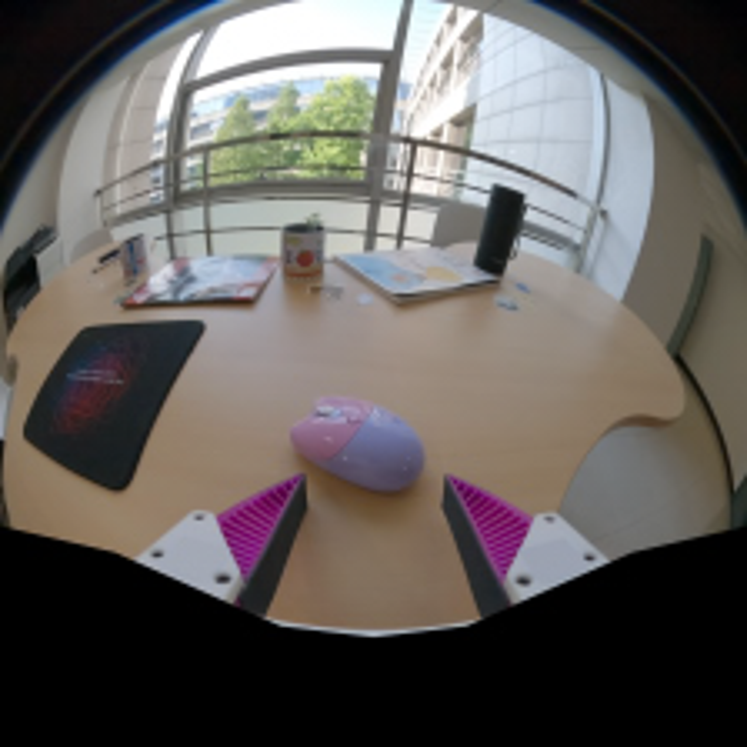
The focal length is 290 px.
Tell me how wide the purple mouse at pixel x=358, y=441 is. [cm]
5.4cm.
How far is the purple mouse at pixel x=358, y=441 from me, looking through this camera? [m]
0.195m.
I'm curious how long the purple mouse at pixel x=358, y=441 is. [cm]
8.6cm.
